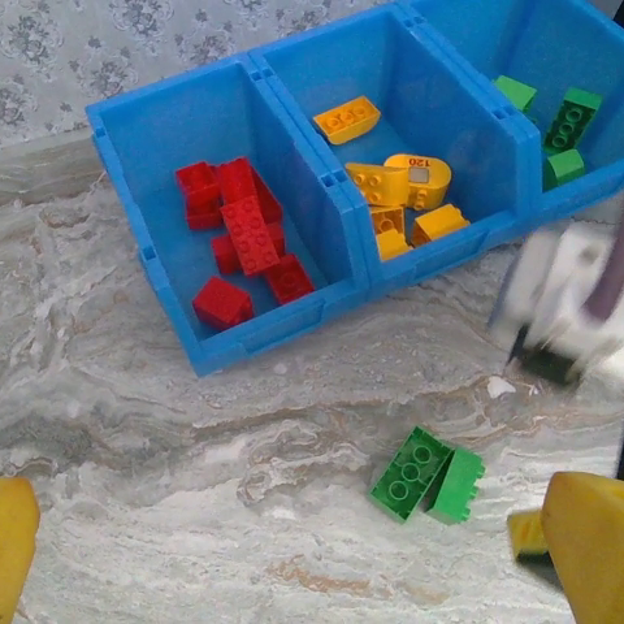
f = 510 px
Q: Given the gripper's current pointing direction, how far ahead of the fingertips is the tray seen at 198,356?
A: The remaining forward travel before the fingers are even with the tray seen at 198,356 is 26.1 cm.
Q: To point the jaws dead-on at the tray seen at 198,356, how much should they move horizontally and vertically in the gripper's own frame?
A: The sideways and vertical offset from the gripper's axis to the tray seen at 198,356 is 6.5 cm left and 12.2 cm down.
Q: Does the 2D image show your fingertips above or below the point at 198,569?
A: The fingertips appear above the point at 198,569 in the 2D image.
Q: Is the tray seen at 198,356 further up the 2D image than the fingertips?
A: Yes.
